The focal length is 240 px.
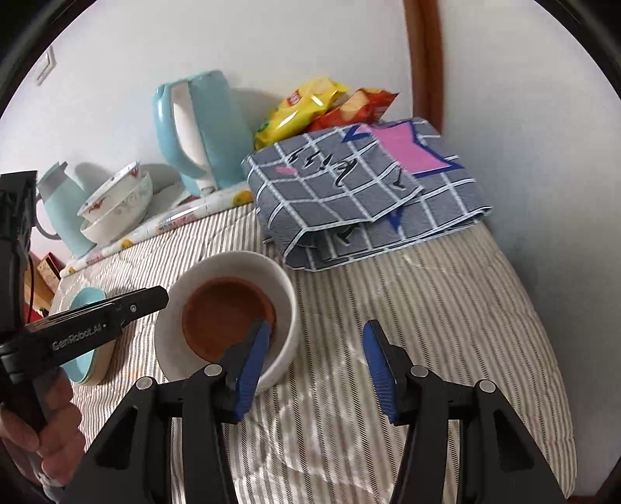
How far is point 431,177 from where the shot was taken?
0.24 m

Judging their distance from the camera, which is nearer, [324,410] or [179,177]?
[324,410]

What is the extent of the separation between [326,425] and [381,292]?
12.6 cm

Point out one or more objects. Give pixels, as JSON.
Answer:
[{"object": "round white ceramic bowl", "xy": [285, 316]}]

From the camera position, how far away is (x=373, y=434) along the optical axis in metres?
0.14

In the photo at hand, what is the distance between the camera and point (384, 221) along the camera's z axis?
9.79 inches

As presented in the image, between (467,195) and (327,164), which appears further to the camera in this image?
(327,164)

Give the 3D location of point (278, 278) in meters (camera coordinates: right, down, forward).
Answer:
(-0.028, 0.010, 0.176)

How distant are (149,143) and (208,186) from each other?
24.7 centimetres

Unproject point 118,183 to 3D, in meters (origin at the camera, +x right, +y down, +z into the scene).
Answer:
(-0.347, -0.144, 0.296)

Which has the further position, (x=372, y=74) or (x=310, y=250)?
(x=372, y=74)

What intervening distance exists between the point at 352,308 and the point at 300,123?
0.29 metres

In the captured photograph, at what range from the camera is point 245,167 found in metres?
0.28

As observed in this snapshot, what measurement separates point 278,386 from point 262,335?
0.324 ft

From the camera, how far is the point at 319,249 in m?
0.24

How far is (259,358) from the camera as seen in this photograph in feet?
0.30

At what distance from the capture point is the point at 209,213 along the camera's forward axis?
0.32 metres

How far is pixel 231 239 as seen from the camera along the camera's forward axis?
0.965 feet
